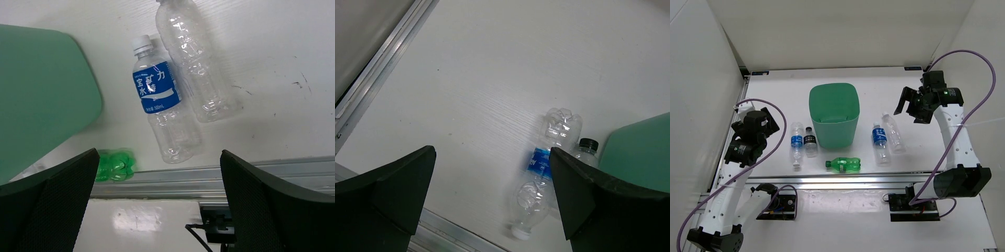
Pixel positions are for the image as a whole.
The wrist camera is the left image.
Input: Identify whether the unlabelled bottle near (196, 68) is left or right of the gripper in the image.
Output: right
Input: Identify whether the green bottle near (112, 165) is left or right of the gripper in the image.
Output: left
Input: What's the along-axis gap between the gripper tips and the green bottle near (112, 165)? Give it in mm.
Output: 121 mm
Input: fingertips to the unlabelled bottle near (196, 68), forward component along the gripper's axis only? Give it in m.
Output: 0.207 m
